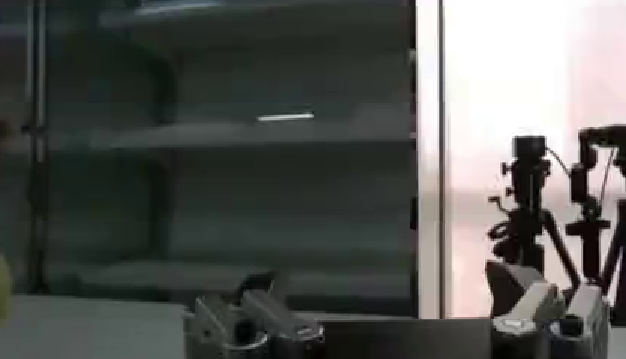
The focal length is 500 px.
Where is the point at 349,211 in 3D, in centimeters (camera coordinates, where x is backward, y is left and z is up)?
(-150.6, -11.4, -9.7)

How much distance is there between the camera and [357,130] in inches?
44.73

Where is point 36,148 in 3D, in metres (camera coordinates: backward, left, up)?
(-1.321, 0.676, 0.076)

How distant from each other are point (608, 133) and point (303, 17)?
0.814 metres

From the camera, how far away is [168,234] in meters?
1.717

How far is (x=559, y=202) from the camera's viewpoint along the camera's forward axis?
4.703ft

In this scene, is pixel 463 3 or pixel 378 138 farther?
pixel 463 3

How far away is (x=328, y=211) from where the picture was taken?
1529 mm

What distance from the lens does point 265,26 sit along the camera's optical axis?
139.9 cm

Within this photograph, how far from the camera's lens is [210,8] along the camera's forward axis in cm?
129.6

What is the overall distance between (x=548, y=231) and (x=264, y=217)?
85.6 centimetres

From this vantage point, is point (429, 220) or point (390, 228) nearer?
point (429, 220)

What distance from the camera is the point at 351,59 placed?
1542 millimetres

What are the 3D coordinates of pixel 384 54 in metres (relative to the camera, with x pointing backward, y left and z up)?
(-1.509, -0.221, 0.384)

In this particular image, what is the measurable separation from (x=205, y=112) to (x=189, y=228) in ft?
1.260

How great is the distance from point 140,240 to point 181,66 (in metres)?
0.591

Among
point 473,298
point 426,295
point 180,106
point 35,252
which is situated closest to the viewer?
point 426,295

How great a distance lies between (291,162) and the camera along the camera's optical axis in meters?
1.575

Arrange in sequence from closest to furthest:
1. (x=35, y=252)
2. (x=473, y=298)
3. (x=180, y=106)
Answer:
(x=35, y=252) → (x=473, y=298) → (x=180, y=106)

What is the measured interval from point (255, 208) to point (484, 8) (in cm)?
98.9

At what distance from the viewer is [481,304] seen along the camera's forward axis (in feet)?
4.949

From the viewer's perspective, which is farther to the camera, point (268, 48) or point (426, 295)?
point (268, 48)

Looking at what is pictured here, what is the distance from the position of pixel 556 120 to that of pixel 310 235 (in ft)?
2.807
